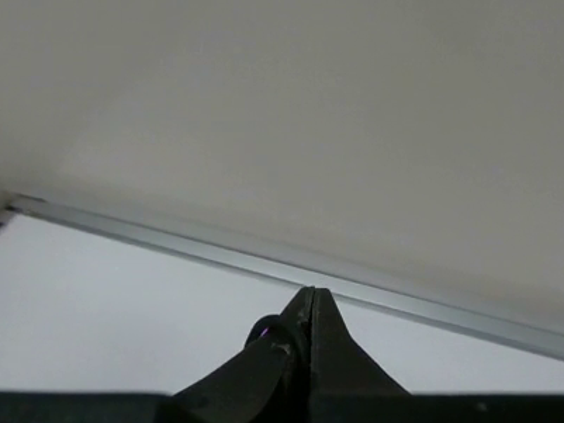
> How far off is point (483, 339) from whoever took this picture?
It's about 56.2 centimetres away.
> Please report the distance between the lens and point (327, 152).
The camera is 50.3 centimetres from point (327, 152).
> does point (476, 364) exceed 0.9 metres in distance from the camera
No
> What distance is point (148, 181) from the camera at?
Looks like 66.2 centimetres.
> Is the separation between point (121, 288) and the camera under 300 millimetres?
No
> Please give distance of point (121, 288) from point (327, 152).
~32.2 centimetres
